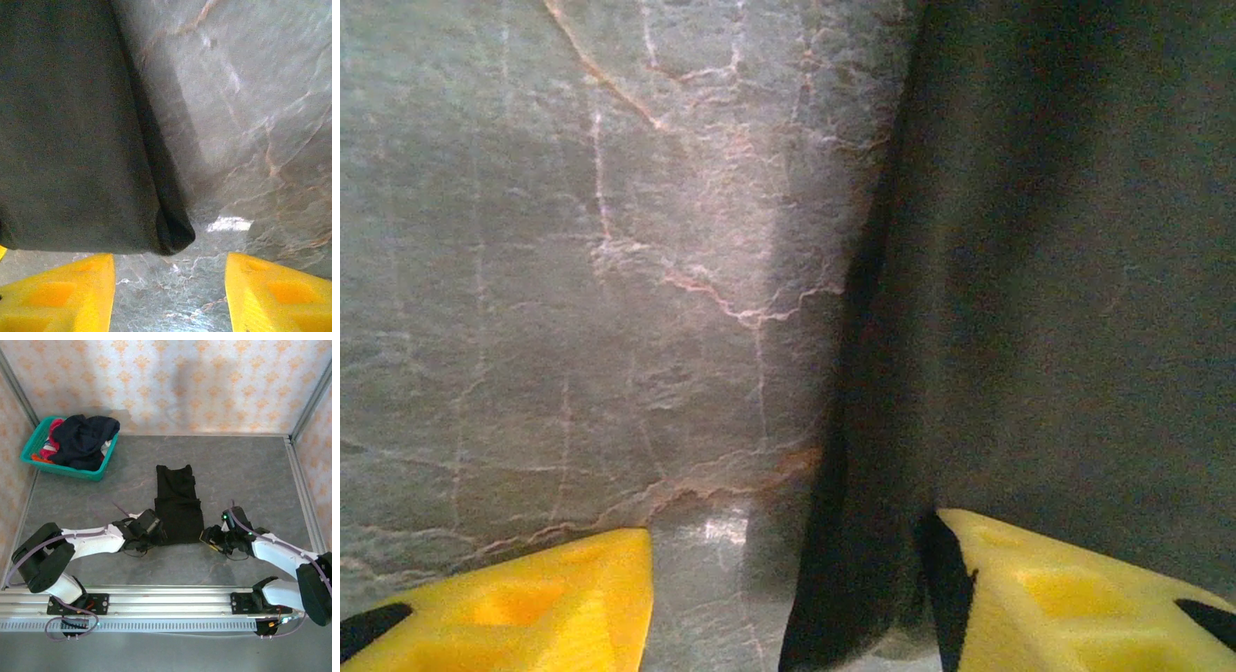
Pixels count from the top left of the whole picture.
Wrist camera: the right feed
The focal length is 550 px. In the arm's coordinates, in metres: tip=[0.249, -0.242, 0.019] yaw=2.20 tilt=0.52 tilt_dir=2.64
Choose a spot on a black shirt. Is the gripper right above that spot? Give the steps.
Black shirt: pixel (1041, 280)
Going straight down, the gripper lands at: (763, 513)
Gap right in the image: about 0.060 m
Gap up in the image: about 0.039 m
Image right, in the arm's axes = (cos(yaw), sin(yaw)) = (cos(2.20), sin(2.20)) = (-0.589, 0.808)
Image up, in the arm's axes = (-sin(yaw), cos(yaw)) = (-0.808, -0.589)
Move = gap right * image right + gap up * image up = 0.060 * (-0.589, 0.808) + 0.039 * (-0.808, -0.589) = (-0.067, 0.026) m
Target = tip + move = (0.249, -0.242) + (-0.067, 0.026) = (0.182, -0.216) m
Distance to move = sqrt((-0.067)^2 + 0.026^2) = 0.072 m
Lined up (within 0.02 m)? 0.072 >= 0.02, so no
